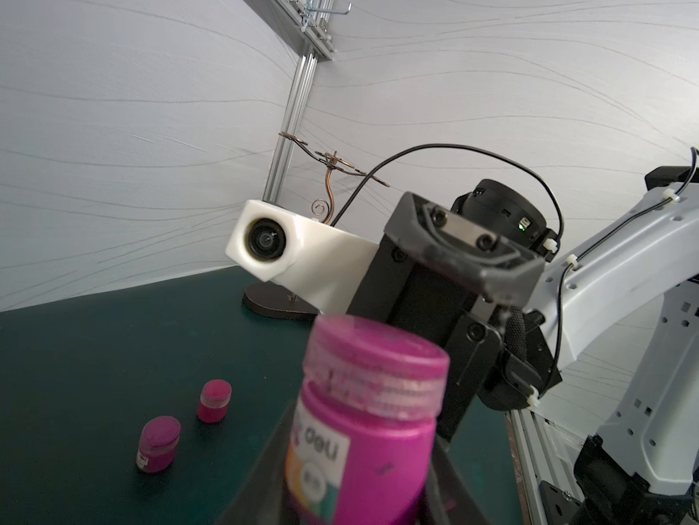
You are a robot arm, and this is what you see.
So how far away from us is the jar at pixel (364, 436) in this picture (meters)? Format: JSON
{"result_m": 0.062}
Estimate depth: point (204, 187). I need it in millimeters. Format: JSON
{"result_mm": 624}
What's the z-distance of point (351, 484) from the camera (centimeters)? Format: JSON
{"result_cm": 6.2}
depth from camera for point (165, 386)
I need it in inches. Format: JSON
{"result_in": 15.2}
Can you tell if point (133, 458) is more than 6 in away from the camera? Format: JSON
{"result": true}
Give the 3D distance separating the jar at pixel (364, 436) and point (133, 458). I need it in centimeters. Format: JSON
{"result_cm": 35.3}
